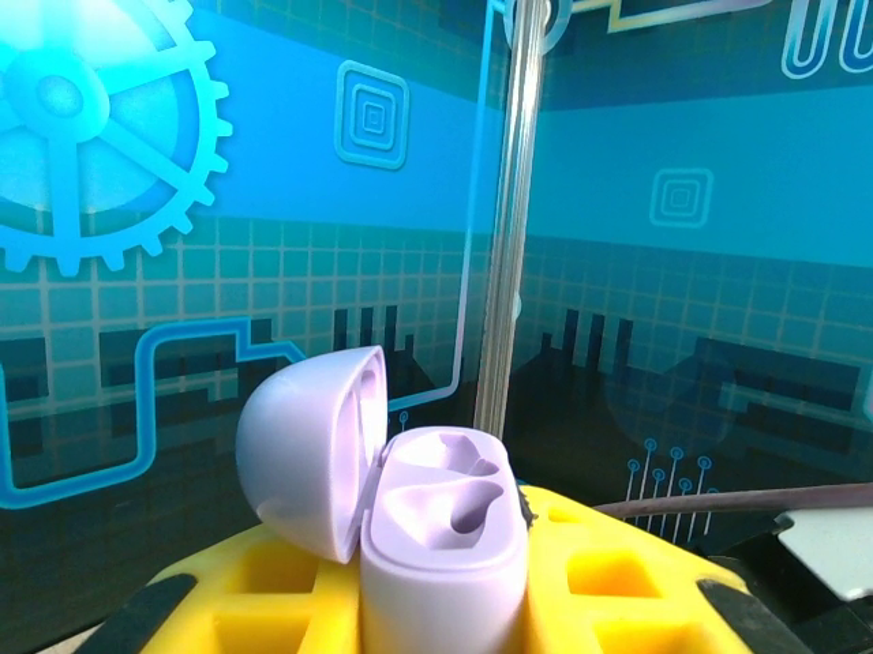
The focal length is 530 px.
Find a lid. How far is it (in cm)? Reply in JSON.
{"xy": [314, 423], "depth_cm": 6.3}
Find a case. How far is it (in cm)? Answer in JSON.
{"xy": [428, 503], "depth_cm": 7.4}
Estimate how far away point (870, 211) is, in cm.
56.8
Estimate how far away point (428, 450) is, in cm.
8.9
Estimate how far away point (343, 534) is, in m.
0.064
